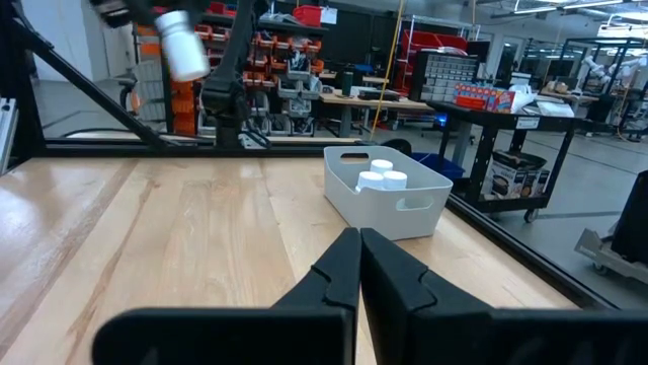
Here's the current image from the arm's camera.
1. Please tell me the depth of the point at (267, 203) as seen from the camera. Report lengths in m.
Roughly 0.537 m from the viewpoint.
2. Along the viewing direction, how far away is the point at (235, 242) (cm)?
42.1 cm from the camera.
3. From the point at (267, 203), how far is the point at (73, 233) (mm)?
I'd say 262 mm.
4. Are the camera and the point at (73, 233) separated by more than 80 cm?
No
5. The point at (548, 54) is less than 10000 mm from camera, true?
Yes
